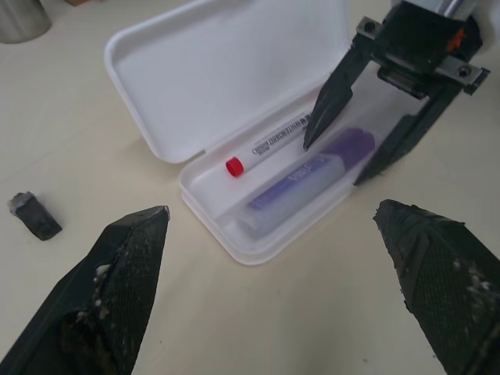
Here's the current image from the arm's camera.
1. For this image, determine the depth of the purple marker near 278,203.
21.3 cm
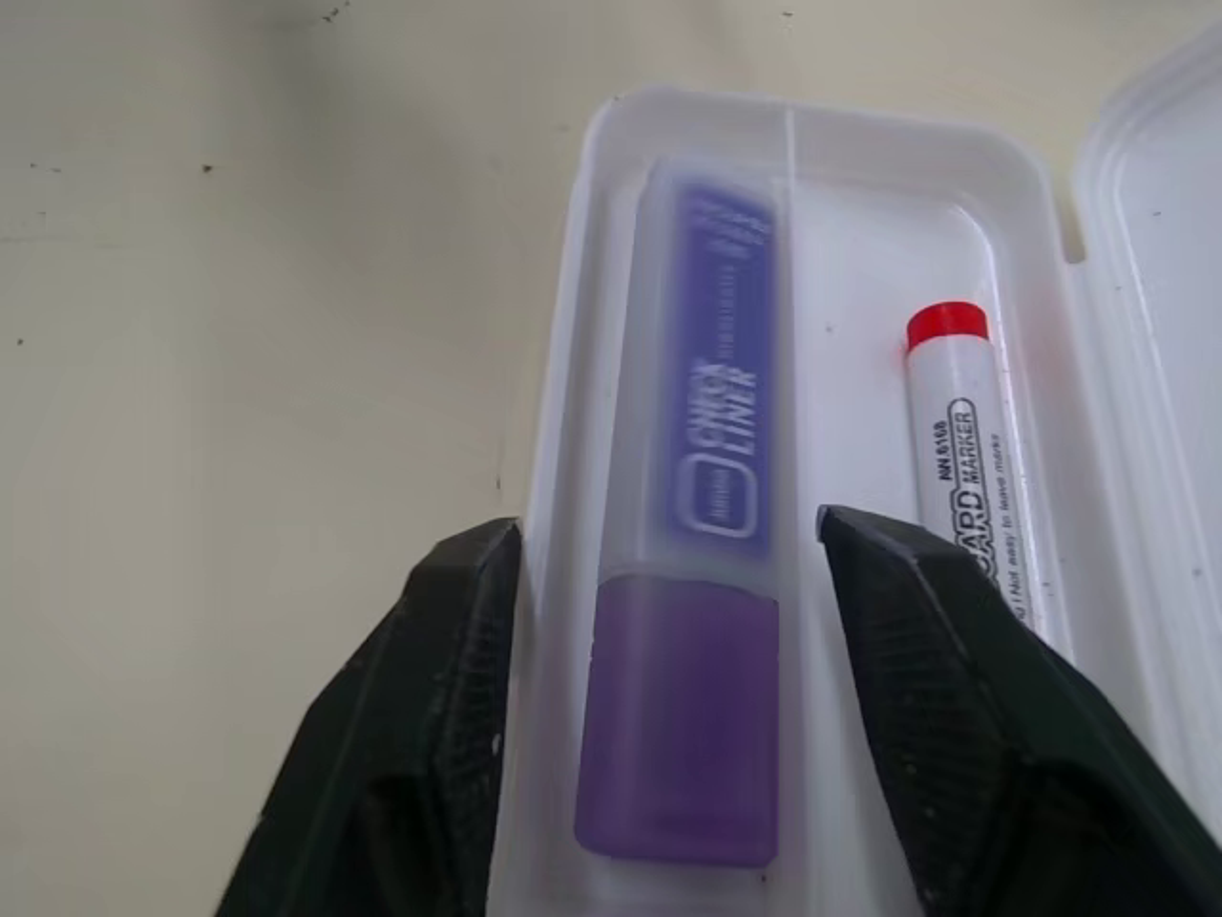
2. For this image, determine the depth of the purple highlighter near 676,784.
9.2 cm
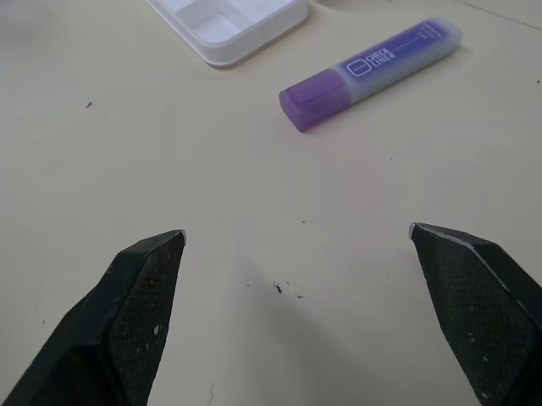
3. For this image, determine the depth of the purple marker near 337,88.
19.0 cm
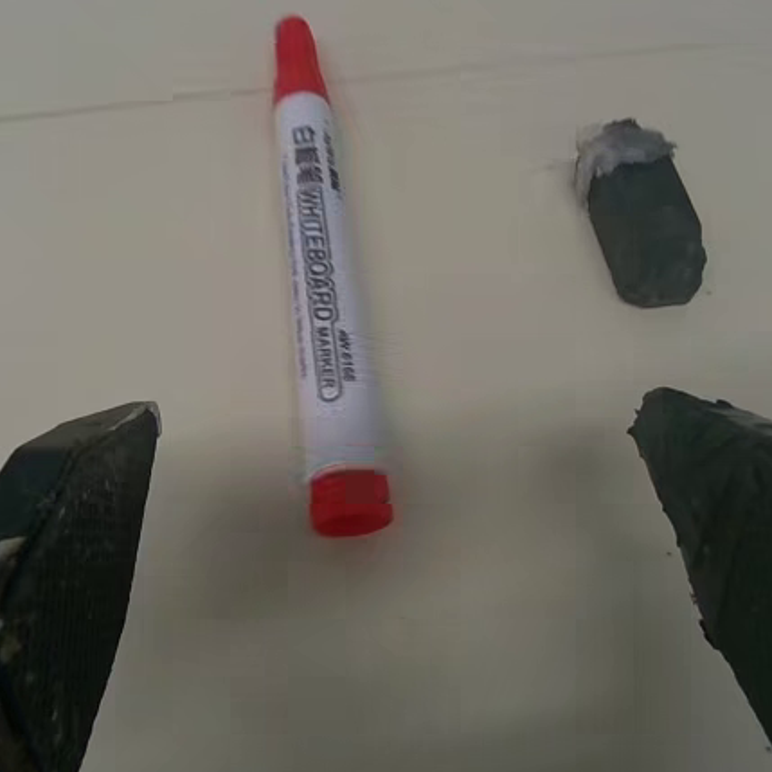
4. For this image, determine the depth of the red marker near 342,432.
12.5 cm
